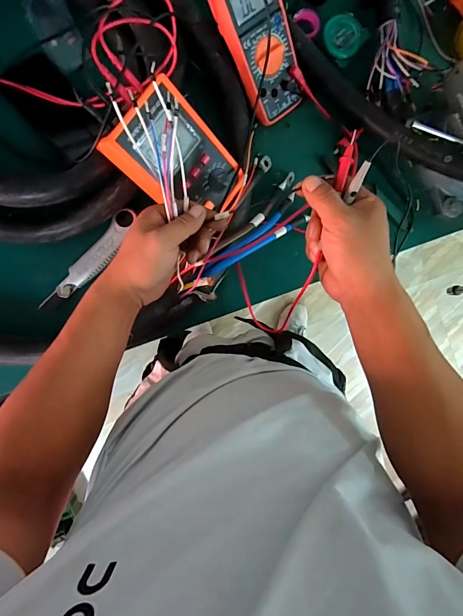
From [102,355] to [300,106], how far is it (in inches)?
17.41

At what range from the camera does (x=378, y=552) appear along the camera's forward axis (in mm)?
194

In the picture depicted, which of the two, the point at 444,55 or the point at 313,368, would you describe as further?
the point at 444,55

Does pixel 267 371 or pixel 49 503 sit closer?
pixel 49 503

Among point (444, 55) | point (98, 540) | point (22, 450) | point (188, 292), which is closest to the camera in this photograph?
point (98, 540)

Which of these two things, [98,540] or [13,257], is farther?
[13,257]

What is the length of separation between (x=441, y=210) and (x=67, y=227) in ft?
1.76

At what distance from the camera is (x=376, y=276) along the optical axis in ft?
0.97

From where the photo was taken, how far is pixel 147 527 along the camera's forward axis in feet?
0.68

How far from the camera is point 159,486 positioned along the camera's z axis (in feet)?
0.77

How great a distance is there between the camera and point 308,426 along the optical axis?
12.19 inches

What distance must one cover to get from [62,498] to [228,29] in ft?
1.75

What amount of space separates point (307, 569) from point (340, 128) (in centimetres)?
53.7

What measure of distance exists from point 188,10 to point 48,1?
0.20m

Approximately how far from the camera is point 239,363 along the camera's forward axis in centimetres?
38.0

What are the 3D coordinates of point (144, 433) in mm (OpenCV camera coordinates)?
(-81, 116, 324)

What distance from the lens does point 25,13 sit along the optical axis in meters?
0.46

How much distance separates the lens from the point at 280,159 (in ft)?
1.68

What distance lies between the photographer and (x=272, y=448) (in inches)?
10.70

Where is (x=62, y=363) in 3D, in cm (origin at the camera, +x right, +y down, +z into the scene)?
(-15.5, 5.1, 31.9)

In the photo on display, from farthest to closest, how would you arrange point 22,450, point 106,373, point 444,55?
point 444,55
point 106,373
point 22,450

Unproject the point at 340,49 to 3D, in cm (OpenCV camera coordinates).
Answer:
(15.7, -37.1, 48.7)

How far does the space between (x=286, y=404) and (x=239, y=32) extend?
434 mm
